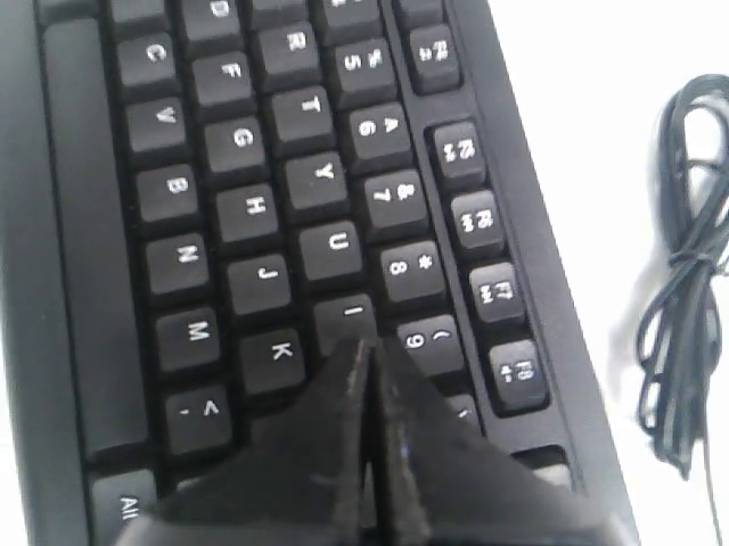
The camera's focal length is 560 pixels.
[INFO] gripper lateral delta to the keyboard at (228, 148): 3.6 centimetres left
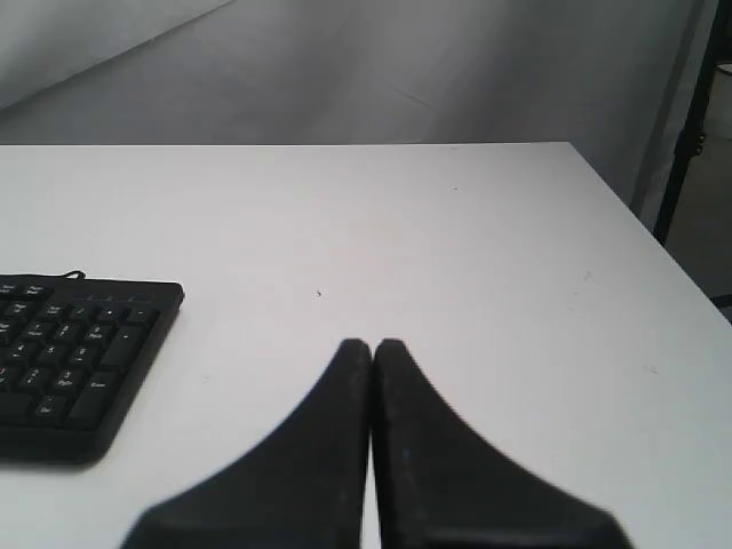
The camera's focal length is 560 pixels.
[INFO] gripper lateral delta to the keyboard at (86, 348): 16.9 centimetres left
